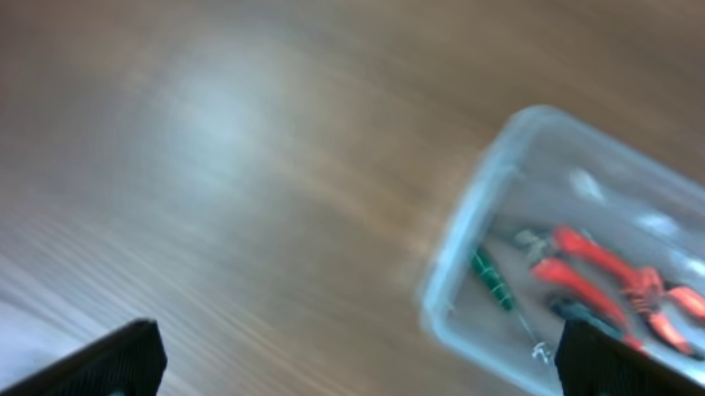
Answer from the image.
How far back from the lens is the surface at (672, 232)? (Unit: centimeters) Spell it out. thirty-nine centimetres
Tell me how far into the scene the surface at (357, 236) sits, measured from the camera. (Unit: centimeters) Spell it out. thirty-eight centimetres
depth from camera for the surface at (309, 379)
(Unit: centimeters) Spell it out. thirty-seven centimetres
